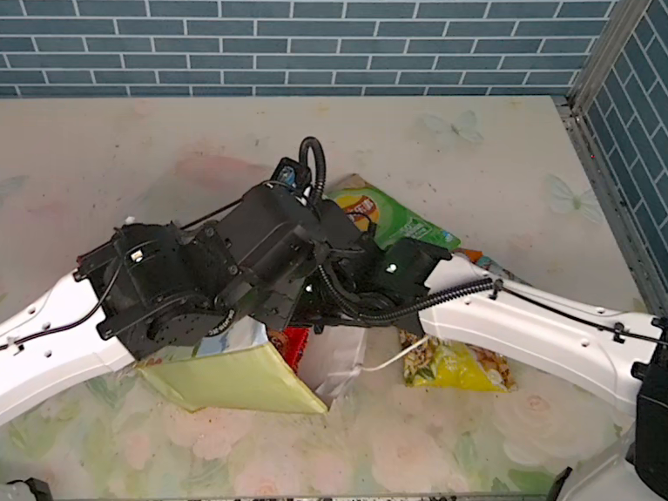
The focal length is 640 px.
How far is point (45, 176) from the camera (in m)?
1.12
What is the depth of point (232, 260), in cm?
48.8
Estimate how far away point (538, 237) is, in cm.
105.4
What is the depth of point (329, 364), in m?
0.78
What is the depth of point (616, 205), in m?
1.15
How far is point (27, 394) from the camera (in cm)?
41.8
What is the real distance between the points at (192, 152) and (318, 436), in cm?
52.9
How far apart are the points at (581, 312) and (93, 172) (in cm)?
82.5
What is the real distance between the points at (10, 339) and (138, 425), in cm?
49.6
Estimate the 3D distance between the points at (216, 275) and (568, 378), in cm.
29.0
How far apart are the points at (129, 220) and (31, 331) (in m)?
0.10
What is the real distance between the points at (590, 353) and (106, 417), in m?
0.62
